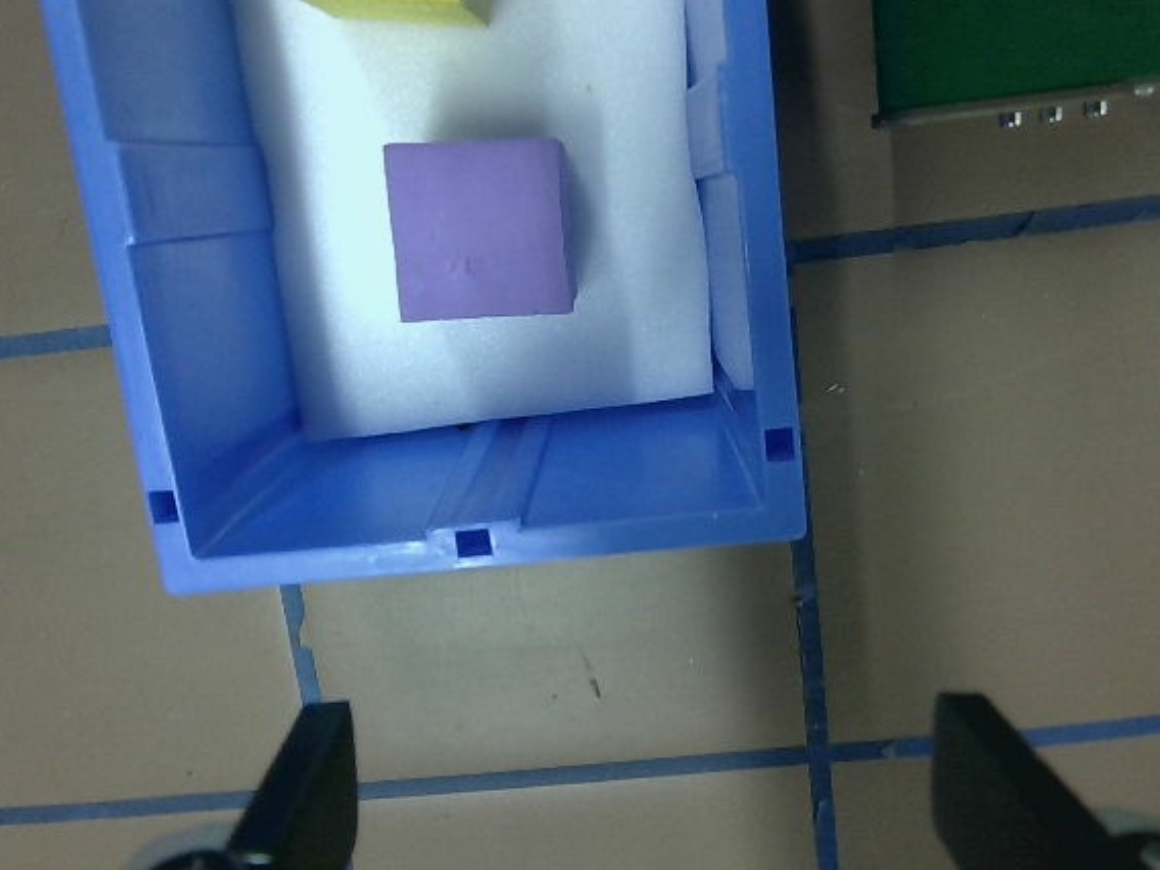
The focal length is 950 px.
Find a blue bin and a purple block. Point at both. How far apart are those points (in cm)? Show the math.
Blue bin: pixel (256, 503), depth ≈ 34.3 cm
Purple block: pixel (478, 207), depth ≈ 31.8 cm
Offset in the image plane ≈ 13.2 cm
Depth offset = 34.3 - 31.8 = 2.5 cm
Straight-line distance = sqrt(offset in the image plane^2 + depth offset^2) = sqrt(13.2^2 + 2.5^2) = 13.4 cm
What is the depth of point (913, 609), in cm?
43.4
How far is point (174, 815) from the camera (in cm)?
48.4
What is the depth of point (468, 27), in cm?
36.3
